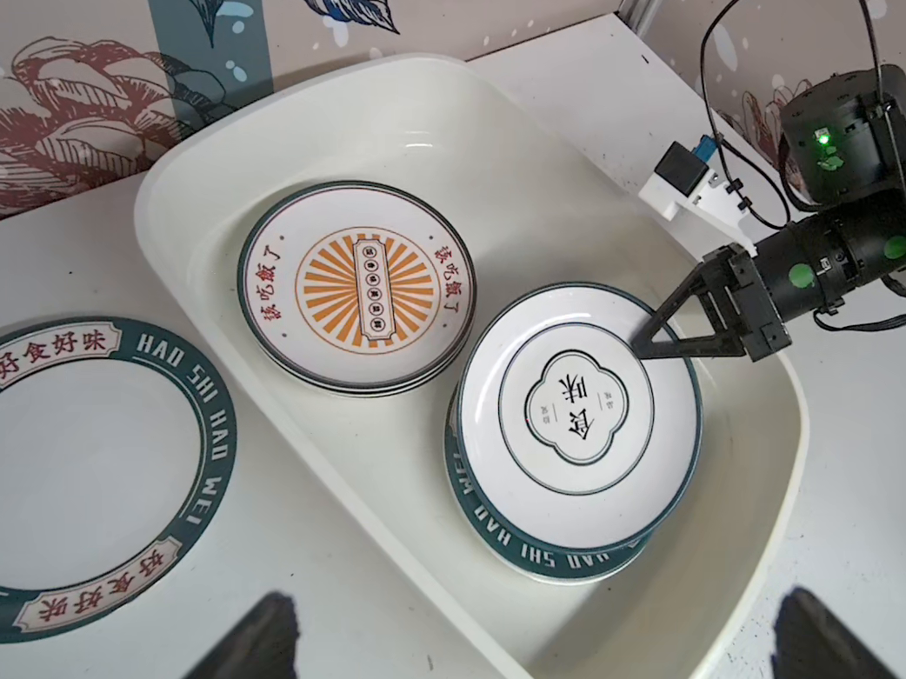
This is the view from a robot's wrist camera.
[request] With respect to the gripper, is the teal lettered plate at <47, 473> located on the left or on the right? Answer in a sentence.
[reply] For the teal lettered plate at <47, 473>, it's left.
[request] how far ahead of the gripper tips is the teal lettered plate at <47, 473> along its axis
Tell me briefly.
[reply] About 0.210 metres.
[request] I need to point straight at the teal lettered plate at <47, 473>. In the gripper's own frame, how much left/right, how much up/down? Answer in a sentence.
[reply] The gripper should go 0.291 metres to the left and 0.168 metres down.
